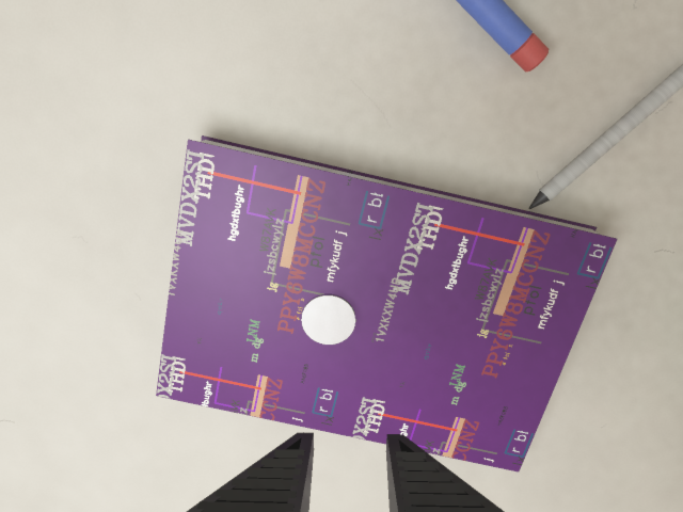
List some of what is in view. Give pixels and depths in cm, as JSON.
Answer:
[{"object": "coin", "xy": [328, 319], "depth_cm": 23.1}, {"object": "pen", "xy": [610, 138], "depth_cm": 21.6}, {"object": "book", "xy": [412, 288], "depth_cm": 22.7}]

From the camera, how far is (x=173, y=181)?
0.235 m

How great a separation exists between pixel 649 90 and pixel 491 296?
0.112 meters

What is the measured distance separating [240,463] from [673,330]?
24.4 centimetres

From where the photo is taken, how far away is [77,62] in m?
0.220

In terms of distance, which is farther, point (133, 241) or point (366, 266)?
point (133, 241)

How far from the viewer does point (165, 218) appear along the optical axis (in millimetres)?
241

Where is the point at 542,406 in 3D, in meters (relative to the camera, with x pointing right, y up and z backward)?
(0.099, -0.074, -0.244)

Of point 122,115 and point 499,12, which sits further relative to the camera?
point 122,115

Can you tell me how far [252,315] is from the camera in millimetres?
233

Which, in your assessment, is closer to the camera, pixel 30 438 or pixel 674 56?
pixel 674 56

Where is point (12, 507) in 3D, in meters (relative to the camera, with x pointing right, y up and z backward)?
(-0.200, -0.153, -0.302)

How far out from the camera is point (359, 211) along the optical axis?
0.216 m

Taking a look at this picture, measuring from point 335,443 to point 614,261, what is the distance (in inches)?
6.87

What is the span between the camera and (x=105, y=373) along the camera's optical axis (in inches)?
10.63

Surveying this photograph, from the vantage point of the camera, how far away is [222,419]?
0.277m

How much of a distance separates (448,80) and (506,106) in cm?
2.8

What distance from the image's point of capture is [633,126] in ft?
0.703
